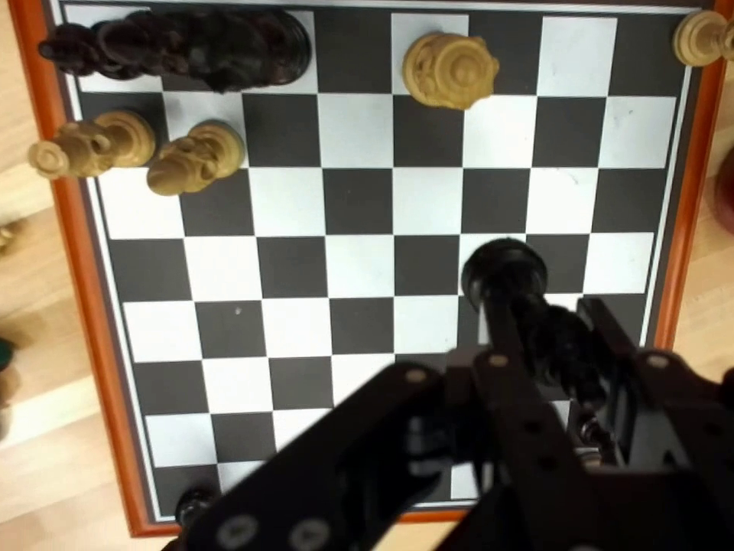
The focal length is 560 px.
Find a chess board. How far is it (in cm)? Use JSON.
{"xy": [266, 284], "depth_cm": 33.3}
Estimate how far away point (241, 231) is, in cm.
32.1
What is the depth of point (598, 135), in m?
0.319
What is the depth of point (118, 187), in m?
0.308
